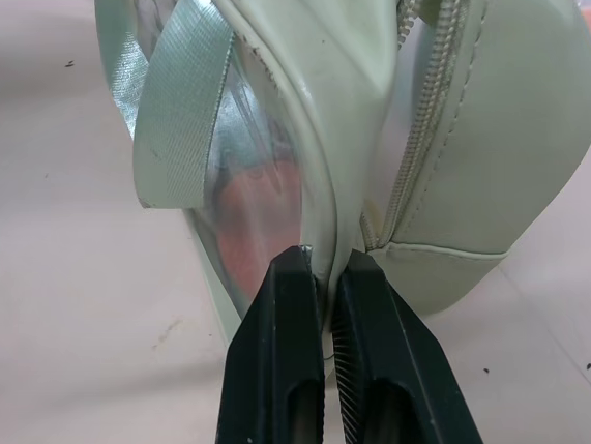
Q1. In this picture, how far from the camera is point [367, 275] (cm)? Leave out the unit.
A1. 7.7

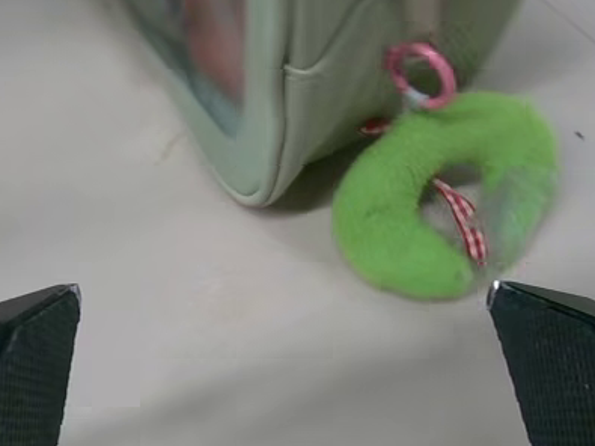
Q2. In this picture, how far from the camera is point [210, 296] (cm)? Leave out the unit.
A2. 18.1

